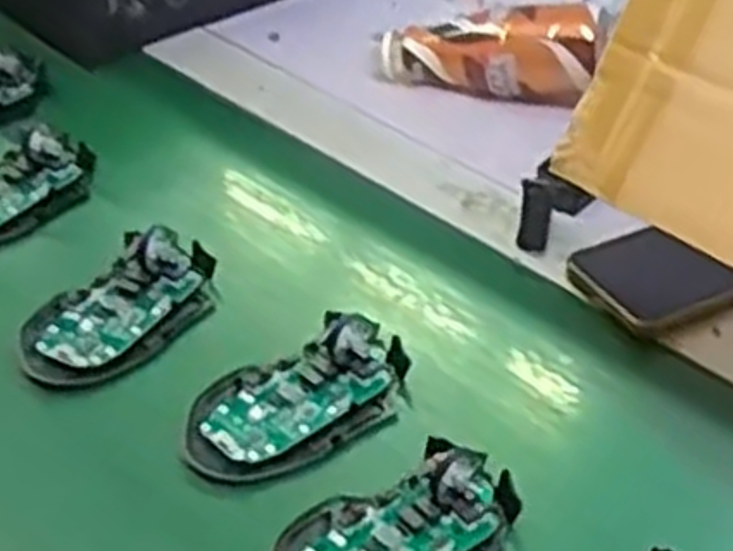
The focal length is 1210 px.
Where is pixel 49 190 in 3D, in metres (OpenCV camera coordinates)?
(-0.187, -0.049, 0.751)

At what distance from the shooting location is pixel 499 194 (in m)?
0.726

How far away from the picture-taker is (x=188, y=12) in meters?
0.895

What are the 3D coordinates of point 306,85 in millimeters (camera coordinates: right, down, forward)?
(-40, -131, 862)

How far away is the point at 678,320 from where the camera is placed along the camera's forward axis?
616 millimetres

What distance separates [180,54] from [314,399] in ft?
1.269

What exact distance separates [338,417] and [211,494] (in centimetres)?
6.9

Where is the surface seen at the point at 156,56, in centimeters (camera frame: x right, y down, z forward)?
(-14.6, -15.3, 89.1)

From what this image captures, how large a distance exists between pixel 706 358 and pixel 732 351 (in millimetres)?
14

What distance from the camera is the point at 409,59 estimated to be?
82.6 cm

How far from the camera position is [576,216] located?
709mm

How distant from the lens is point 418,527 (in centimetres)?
51.2

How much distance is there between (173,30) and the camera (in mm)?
893

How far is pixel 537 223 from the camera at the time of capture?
2.256 ft

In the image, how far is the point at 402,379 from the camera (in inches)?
23.42
